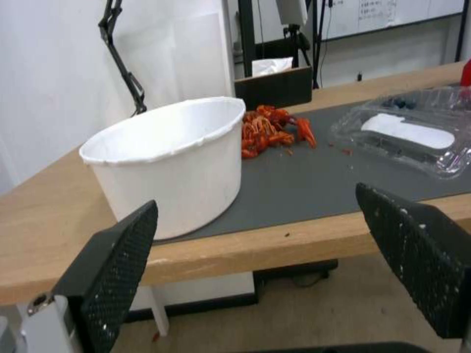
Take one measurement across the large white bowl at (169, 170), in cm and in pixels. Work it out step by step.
True size ≈ 17.3 cm
Opposite edges: (105, 195), (240, 144)
Apparent size = sqrt((240 - 105)^2 + (195 - 144)^2) = 144 px
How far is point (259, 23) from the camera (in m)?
2.513
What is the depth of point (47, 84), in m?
0.822
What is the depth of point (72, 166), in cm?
58.7
